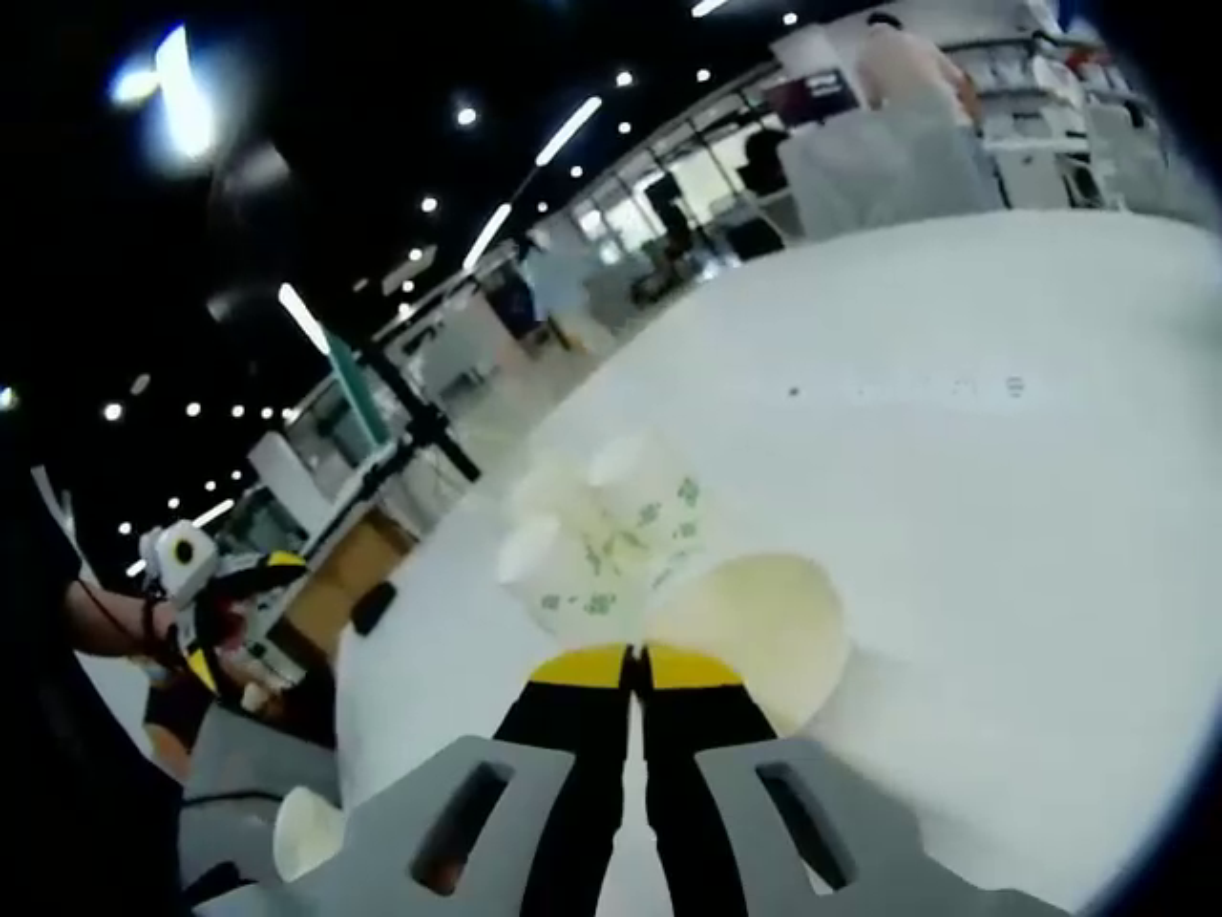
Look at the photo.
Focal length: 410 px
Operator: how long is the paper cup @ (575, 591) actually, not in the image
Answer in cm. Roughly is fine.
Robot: ~9cm
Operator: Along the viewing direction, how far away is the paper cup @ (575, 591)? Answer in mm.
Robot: ~209mm
